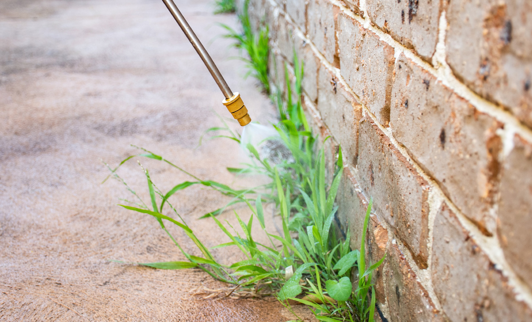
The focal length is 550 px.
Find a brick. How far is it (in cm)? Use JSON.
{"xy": [447, 140], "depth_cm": 50.8}
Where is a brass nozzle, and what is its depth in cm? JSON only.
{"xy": [237, 109], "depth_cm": 67.3}
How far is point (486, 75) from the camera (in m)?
0.456
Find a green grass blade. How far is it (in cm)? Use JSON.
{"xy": [170, 265], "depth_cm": 82.4}
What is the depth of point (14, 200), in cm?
100.9
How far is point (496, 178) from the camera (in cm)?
45.2
